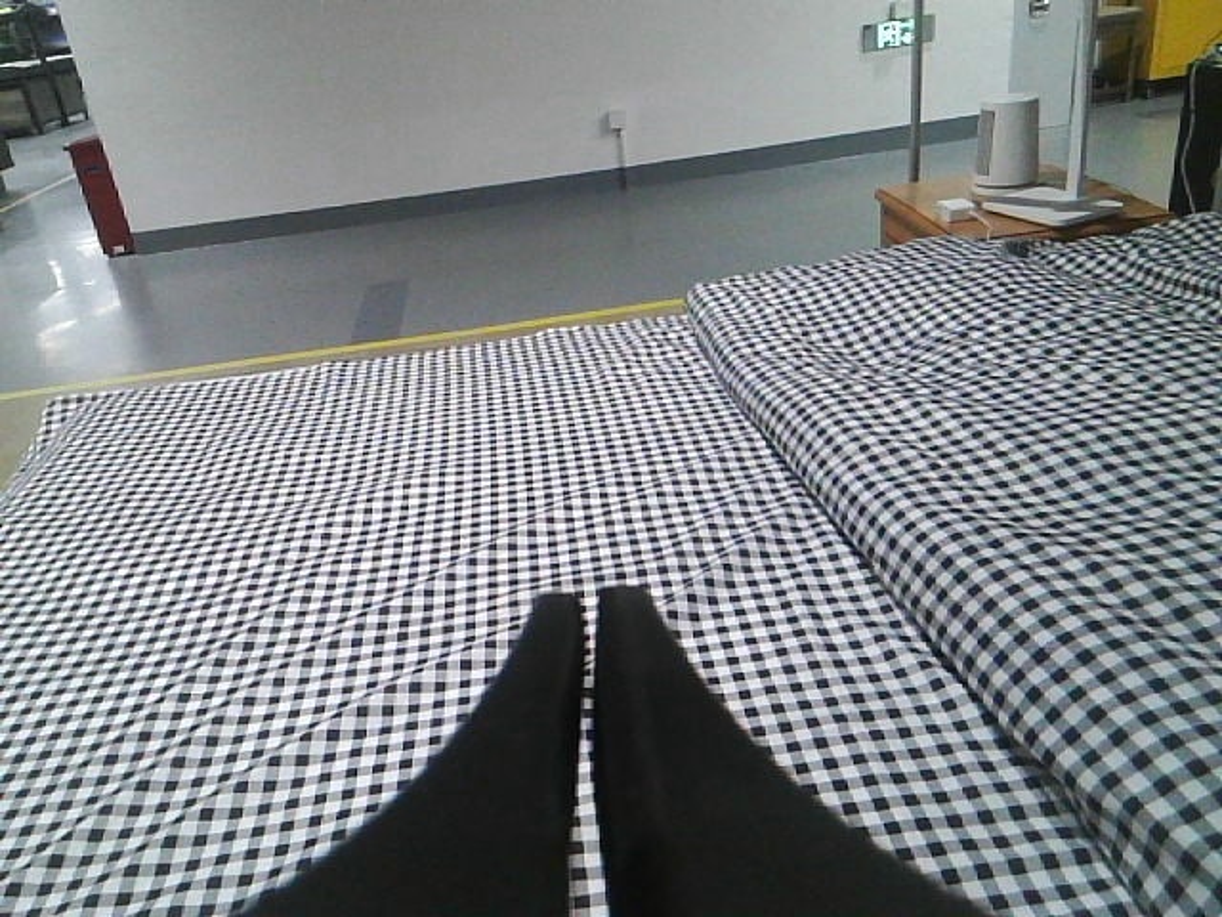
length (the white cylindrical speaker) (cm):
18.2
